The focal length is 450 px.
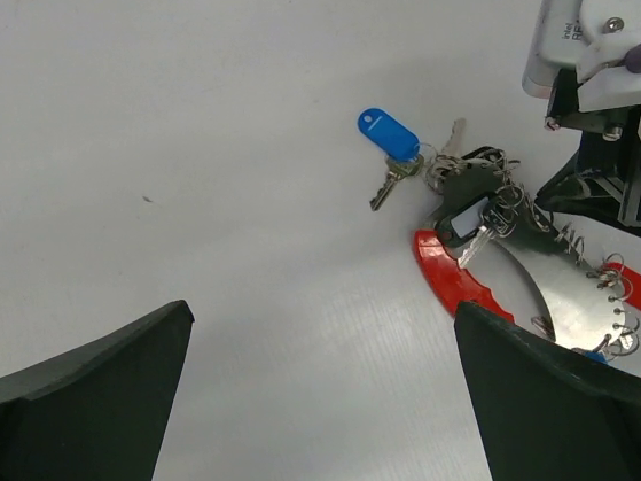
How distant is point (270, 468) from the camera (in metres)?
0.266

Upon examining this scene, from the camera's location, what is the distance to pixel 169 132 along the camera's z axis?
0.316 m

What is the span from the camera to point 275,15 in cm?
34.3

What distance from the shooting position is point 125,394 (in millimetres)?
101

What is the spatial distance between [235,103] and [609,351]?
0.994 ft

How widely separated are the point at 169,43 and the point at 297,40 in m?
0.093

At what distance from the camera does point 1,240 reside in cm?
29.2

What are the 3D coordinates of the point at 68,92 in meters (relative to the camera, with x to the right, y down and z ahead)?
(-0.178, -0.104, 0.319)

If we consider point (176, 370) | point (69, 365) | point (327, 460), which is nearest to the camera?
point (69, 365)

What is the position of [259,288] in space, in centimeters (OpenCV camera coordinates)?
(-4.1, 3.2, 29.2)

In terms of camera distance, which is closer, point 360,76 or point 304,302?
point 304,302

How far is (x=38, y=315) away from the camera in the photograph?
0.922 ft

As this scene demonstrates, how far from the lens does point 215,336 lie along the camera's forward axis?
0.283 metres

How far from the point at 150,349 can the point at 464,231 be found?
236 mm

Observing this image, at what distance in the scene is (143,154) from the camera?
31.1 centimetres

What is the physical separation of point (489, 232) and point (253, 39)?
8.58 inches

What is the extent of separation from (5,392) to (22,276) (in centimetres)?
25.3

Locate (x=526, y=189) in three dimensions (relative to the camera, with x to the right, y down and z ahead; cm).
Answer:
(14.1, -3.4, 31.2)

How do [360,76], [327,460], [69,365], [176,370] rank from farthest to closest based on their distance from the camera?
[360,76], [327,460], [176,370], [69,365]

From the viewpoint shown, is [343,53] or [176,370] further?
[343,53]

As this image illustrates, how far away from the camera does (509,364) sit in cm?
10.5

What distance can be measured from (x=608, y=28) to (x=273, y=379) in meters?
0.238
